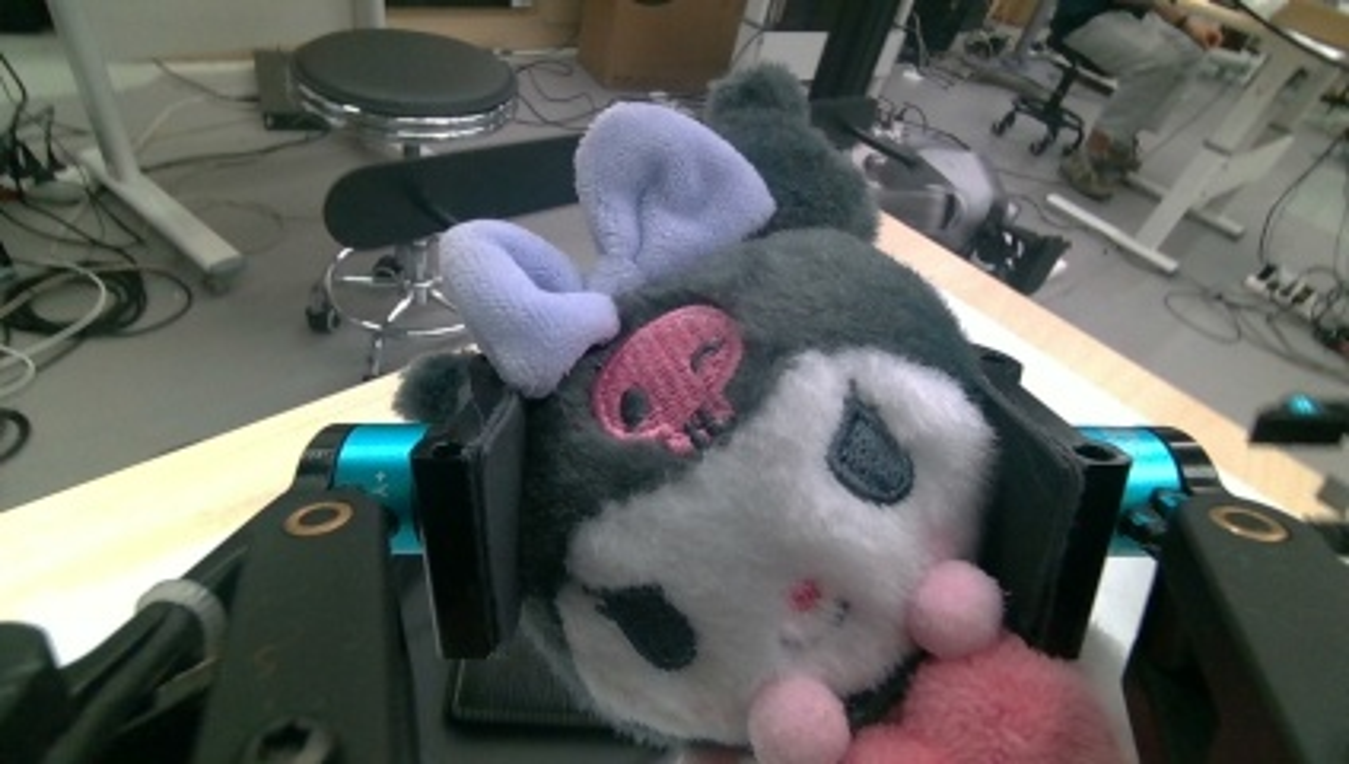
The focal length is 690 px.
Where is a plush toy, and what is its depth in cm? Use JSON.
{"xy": [765, 412], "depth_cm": 8.1}
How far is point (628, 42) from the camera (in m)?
2.394
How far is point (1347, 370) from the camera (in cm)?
212.7
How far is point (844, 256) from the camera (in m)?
0.088
